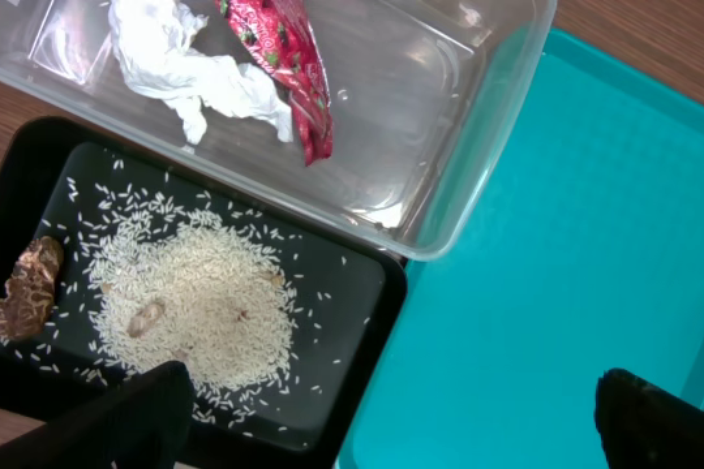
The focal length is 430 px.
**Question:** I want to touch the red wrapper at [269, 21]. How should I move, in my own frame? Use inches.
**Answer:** 3.4 inches to the left, 3.0 inches up and 9.6 inches forward.

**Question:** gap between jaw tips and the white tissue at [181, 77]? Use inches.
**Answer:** About 10.2 inches.

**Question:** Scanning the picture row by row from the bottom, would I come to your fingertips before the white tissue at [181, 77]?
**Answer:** Yes.

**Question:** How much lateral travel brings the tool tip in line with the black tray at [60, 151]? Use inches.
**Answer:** 9.3 inches to the left.

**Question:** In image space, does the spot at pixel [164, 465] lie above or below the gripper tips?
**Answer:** Below.

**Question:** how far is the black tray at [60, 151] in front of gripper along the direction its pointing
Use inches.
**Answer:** About 8.6 inches.

